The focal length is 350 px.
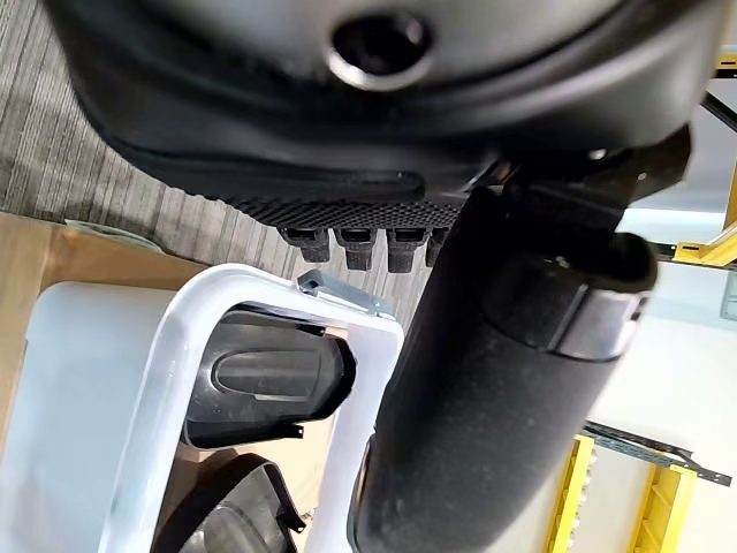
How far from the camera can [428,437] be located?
8.2cm

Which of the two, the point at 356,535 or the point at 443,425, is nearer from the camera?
the point at 443,425

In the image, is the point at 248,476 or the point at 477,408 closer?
the point at 477,408

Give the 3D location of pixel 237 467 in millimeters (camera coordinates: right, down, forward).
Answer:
(-160, 186, 375)

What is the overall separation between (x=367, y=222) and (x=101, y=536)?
0.324 meters

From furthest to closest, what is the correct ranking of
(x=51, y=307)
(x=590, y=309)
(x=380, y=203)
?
1. (x=51, y=307)
2. (x=380, y=203)
3. (x=590, y=309)

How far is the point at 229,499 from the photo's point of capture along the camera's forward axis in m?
0.364

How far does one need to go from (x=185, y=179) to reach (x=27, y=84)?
61.1 cm

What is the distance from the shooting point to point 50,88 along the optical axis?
17.63 inches

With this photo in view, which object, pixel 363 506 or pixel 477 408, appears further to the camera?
pixel 363 506

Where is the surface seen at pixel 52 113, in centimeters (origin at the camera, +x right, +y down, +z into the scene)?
(-45.0, -24.3, 45.6)

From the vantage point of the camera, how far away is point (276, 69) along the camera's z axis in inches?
1.77

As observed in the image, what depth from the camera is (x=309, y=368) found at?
452 millimetres

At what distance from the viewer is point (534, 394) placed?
71 mm

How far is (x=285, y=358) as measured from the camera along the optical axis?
0.410 meters

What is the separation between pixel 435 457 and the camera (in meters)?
0.083

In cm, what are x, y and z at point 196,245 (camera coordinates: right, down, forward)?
(-37.5, -9.4, 68.3)

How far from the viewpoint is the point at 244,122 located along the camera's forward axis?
0.050 metres

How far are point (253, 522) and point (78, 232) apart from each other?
39.1 cm

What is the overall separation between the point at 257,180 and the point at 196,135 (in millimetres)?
12

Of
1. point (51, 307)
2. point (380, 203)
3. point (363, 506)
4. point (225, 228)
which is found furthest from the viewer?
point (225, 228)

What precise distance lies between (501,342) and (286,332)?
0.365 meters

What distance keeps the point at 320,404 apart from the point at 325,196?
45.7 centimetres
